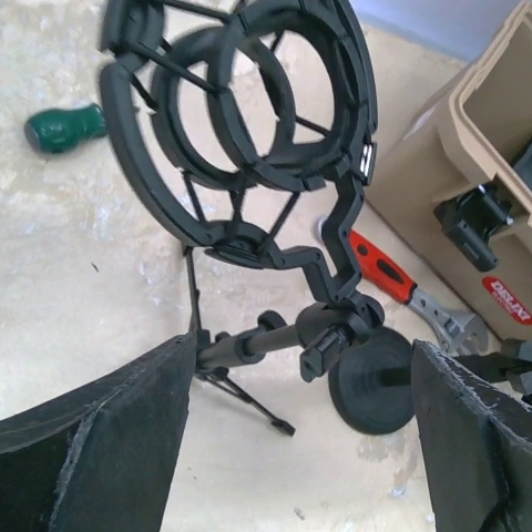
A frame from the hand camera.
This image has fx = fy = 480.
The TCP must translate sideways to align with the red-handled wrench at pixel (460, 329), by 6 inches right.
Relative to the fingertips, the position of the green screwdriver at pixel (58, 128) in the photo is higher.
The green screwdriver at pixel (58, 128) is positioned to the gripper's left.
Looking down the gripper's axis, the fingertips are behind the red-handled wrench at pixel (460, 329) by 9 inches.
